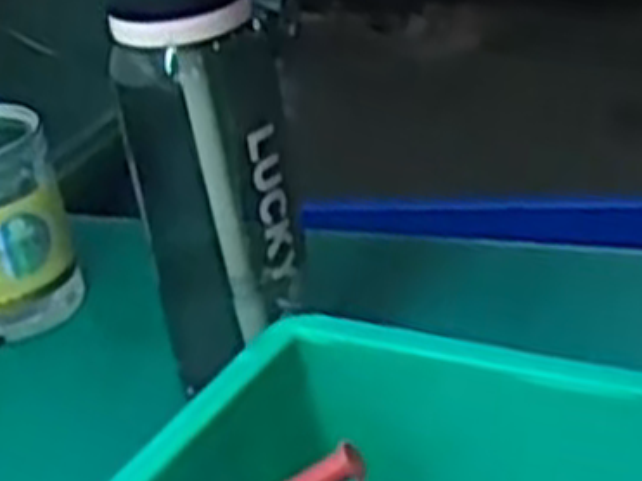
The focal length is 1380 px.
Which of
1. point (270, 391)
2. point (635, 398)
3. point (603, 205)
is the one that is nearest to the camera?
point (635, 398)

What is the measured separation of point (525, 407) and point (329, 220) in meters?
1.101

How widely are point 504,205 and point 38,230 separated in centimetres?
97.4

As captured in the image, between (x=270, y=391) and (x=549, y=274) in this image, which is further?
(x=549, y=274)

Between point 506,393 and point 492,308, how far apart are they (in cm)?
26.4

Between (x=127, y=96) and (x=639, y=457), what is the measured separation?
0.886ft

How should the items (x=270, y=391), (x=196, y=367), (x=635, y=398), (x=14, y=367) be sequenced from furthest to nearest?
(x=14, y=367) > (x=196, y=367) > (x=270, y=391) > (x=635, y=398)

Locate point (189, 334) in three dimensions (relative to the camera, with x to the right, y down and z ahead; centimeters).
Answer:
(-6.3, 4.5, 67.0)

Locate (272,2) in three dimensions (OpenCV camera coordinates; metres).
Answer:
(-0.044, -0.219, 1.275)

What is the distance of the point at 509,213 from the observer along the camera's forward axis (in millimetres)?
1633

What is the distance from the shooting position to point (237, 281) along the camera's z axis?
64.7 cm

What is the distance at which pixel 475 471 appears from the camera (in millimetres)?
561

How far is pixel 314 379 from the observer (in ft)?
1.912

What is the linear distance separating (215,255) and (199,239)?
0.035ft

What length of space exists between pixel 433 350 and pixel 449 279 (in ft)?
0.826

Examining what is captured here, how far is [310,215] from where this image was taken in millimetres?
1682

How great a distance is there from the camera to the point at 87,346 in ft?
2.498

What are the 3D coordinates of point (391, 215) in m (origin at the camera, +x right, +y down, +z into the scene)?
(0.084, -0.030, 1.631)

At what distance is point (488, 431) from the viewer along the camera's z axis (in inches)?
21.62

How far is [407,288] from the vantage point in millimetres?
817

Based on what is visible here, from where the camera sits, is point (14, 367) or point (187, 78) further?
point (14, 367)

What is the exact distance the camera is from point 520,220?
1636 mm
